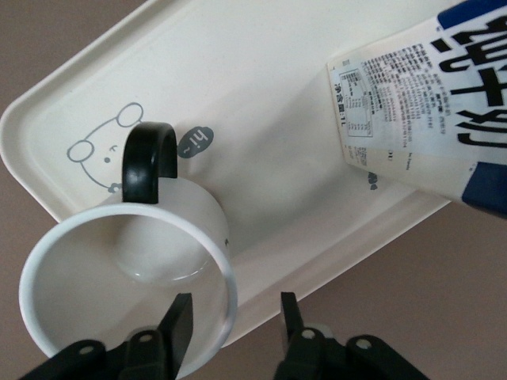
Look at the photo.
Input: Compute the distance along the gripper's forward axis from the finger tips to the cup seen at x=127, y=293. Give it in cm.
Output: 3.0 centimetres
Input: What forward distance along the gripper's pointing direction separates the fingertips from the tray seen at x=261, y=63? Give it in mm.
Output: 48 millimetres
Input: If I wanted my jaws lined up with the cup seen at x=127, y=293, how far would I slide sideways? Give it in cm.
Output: 7.2 centimetres left
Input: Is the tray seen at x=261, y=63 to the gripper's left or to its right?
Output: right
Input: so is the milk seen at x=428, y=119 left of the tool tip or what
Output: no
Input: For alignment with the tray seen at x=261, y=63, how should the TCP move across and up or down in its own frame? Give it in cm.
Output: 1.4 centimetres right, then 14.3 centimetres up
